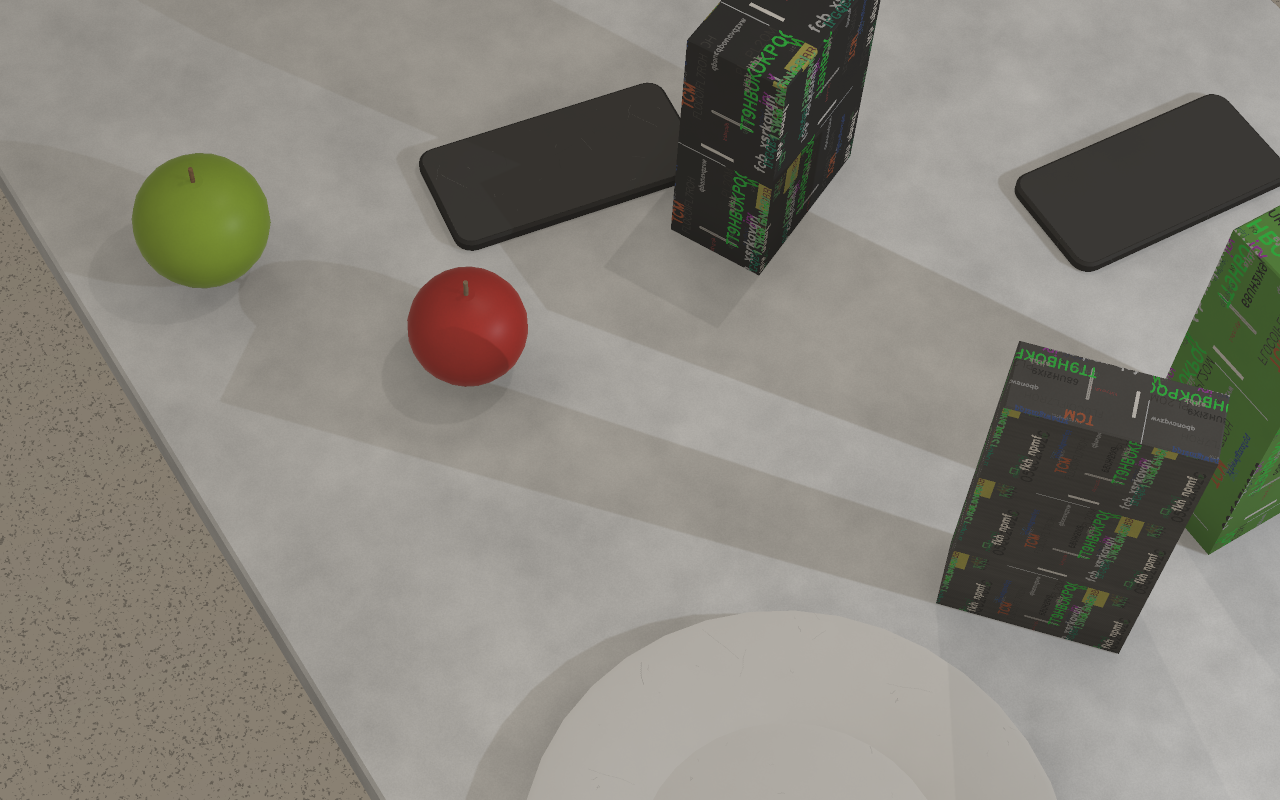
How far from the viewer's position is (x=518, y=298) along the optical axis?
1082mm

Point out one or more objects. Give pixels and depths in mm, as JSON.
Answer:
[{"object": "phone", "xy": [1149, 182], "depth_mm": 1188}]

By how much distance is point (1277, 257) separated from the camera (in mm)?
918

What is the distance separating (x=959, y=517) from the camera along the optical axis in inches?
40.84

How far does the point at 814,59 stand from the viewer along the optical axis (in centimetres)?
103.8

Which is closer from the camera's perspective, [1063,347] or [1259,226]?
[1259,226]

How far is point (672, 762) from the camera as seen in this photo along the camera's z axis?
986 mm

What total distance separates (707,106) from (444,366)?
190 mm

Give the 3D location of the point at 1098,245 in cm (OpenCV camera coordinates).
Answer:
(25.6, -8.6, 116.1)

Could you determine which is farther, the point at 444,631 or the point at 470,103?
the point at 470,103

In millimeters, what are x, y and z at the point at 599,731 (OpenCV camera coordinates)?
(-19, 157, 983)

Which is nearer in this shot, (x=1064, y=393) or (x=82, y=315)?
(x=1064, y=393)

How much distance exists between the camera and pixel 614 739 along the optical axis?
38.69 inches

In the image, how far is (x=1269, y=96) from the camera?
1238 mm

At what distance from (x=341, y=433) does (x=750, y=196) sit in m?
0.249

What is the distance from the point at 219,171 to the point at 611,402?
0.239m

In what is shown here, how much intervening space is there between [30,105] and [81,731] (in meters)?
0.659

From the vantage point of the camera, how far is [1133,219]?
1172 millimetres
